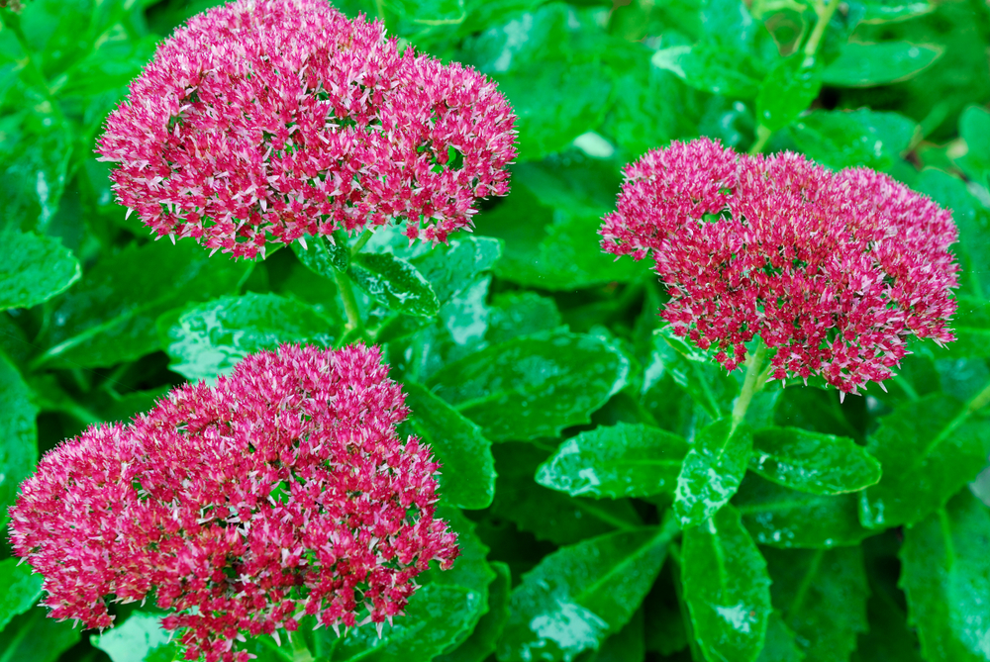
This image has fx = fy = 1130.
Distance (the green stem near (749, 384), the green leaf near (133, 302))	24 centimetres
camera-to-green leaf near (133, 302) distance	44 centimetres
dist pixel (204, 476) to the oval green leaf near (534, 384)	14 centimetres
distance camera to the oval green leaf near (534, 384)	40 centimetres
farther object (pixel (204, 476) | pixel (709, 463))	pixel (709, 463)
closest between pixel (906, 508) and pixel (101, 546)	pixel (101, 546)
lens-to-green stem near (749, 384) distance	36 centimetres
